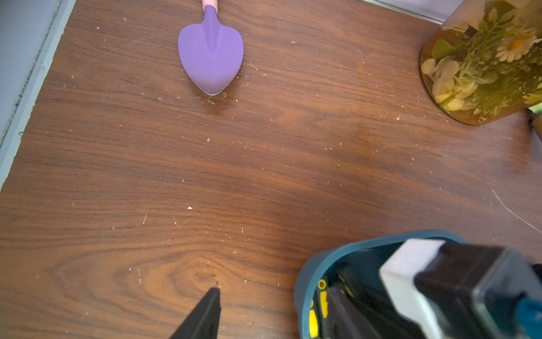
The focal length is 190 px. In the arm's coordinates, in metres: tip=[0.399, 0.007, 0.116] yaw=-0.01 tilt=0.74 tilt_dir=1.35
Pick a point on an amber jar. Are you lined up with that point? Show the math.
Amber jar: at (480, 59)
Where the gripper would land if lowered straight down: (253, 263)
Error right in the image ≈ 0.246 m
Error up in the image ≈ 0.204 m
Image right, in the arm's axes = (cos(yaw), sin(yaw)) = (cos(-0.01), sin(-0.01)) = (1.000, -0.010)
Image up, in the arm's axes = (-sin(yaw), cos(yaw)) = (0.010, 1.000)
Move = error right × image right + error up × image up = 0.246 × (1.000, -0.010) + 0.204 × (0.010, 1.000) = (0.248, 0.202) m
New position = tip + move = (0.399, 0.007) + (0.248, 0.202) = (0.647, 0.209) m
Distance to move = √(0.248² + 0.202²) = 0.320 m
Lined up (within 0.02 m)? 0.320 ≥ 0.02, so no
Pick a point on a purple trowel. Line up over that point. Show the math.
Purple trowel: at (211, 48)
Where the gripper would land if lowered straight down: (253, 263)
Error right in the image ≈ -0.053 m
Error up in the image ≈ 0.221 m
Image right, in the arm's axes = (cos(yaw), sin(yaw)) = (cos(-0.01), sin(-0.01)) = (1.000, -0.010)
Image up, in the arm's axes = (-sin(yaw), cos(yaw)) = (0.010, 1.000)
Move = error right × image right + error up × image up = -0.053 × (1.000, -0.010) + 0.221 × (0.010, 1.000) = (-0.051, 0.222) m
New position = tip + move = (0.399, 0.007) + (-0.051, 0.222) = (0.348, 0.229) m
Distance to move = √((-0.051)² + 0.222²) = 0.228 m
Lined up before the move (within 0.02 m)? 0.228 ≥ 0.02, so no
